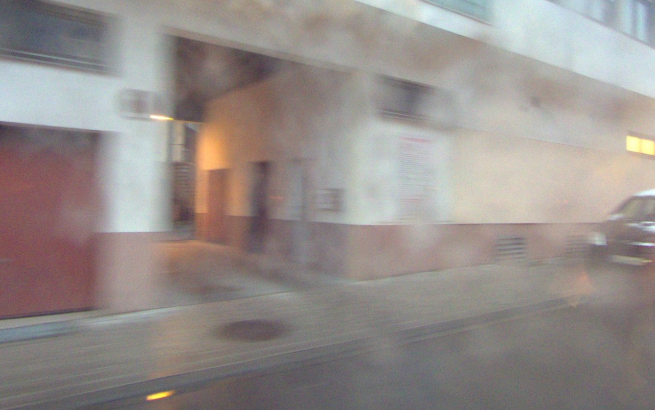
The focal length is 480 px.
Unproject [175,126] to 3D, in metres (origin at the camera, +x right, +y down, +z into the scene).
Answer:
(-7.95, -3.95, 24.67)

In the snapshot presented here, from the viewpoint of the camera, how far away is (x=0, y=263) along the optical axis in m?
5.28

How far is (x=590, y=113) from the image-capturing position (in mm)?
12888

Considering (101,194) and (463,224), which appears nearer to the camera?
(101,194)

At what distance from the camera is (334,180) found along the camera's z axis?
8671mm

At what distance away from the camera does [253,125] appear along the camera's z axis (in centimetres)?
1122

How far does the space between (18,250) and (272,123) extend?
6000 millimetres

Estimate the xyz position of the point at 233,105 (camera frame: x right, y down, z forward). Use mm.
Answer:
(-2389, -2429, 12022)

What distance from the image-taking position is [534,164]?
1130cm

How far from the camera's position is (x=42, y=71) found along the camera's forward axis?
526cm

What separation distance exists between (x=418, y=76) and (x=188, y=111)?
7.06m

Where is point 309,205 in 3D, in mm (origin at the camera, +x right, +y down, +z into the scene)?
(-364, 6, 9550)

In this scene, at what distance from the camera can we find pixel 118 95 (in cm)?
575

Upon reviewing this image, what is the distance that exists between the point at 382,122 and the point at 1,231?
5924mm

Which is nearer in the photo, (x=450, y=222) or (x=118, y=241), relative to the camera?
(x=118, y=241)

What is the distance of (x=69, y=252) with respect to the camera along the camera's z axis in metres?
5.71

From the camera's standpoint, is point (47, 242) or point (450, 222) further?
point (450, 222)

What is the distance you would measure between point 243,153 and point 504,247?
629cm

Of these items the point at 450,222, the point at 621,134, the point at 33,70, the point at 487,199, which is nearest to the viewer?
the point at 33,70

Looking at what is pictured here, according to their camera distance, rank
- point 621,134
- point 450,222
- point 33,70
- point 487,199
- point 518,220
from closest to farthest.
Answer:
point 33,70 < point 450,222 < point 487,199 < point 518,220 < point 621,134

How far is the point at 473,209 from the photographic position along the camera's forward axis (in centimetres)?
1000

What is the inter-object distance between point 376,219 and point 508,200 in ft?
12.6

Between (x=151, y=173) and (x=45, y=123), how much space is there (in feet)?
4.26
